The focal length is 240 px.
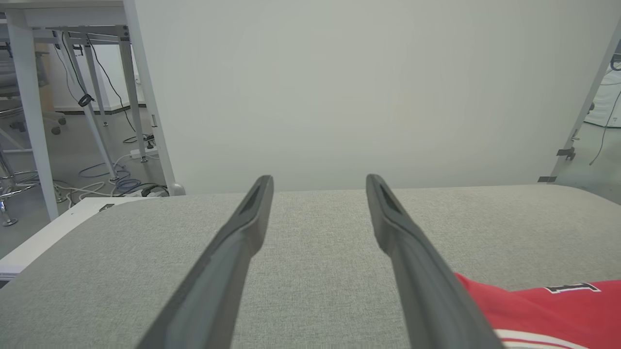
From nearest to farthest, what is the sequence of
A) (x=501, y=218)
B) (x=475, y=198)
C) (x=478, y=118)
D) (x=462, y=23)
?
(x=501, y=218) < (x=475, y=198) < (x=462, y=23) < (x=478, y=118)

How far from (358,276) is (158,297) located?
22.6 centimetres

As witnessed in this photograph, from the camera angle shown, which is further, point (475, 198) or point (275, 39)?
point (275, 39)

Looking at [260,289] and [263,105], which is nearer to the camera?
[260,289]

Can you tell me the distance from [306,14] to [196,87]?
1.067 feet

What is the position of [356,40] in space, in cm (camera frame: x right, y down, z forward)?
(11.2, -29.9, 55.8)

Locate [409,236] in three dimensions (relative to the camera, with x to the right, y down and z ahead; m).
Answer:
(0.032, 0.022, 0.075)

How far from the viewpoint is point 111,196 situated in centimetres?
112.0

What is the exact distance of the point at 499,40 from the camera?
0.554 meters

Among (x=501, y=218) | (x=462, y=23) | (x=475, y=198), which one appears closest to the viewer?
(x=501, y=218)

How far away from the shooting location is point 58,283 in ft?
0.894

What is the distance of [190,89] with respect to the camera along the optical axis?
610 millimetres

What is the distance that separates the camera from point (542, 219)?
0.394 m

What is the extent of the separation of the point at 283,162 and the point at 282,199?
0.860ft

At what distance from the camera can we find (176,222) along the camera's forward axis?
14.88 inches

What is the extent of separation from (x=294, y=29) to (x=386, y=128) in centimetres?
34.4

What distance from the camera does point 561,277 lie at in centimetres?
27.7

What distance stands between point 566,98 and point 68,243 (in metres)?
1.154

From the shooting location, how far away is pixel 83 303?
24.7 cm

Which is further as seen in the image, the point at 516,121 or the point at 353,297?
the point at 516,121

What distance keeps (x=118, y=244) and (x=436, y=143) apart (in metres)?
0.745

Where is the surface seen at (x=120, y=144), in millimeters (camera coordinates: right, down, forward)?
(-1388, -162, 1702)

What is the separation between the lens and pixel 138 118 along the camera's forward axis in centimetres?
135.9
